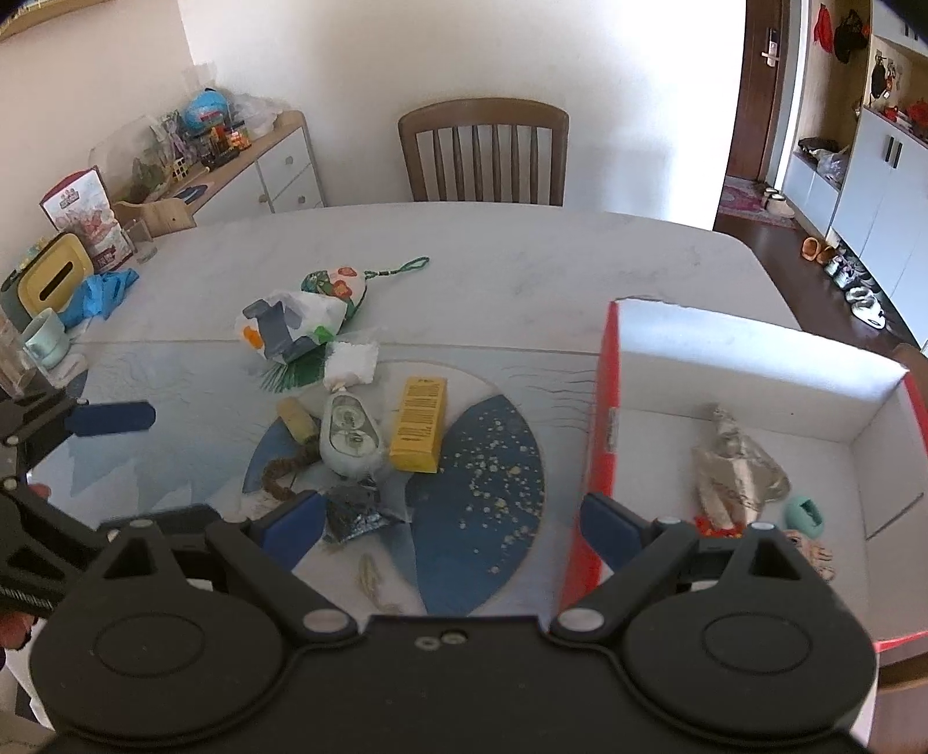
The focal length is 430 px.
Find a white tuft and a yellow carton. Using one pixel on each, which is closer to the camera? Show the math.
White tuft: pixel (351, 360), depth ≈ 38.1 cm
Yellow carton: pixel (418, 424), depth ≈ 31.7 cm
Depths: 31.7 < 38.1
Closer to the camera: yellow carton
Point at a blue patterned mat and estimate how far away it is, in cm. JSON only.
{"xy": [482, 464], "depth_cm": 32.6}
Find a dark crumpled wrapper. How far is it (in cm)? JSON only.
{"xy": [354, 511], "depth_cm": 27.6}
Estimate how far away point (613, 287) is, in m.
0.445
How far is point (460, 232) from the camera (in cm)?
53.8
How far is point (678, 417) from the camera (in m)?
0.328
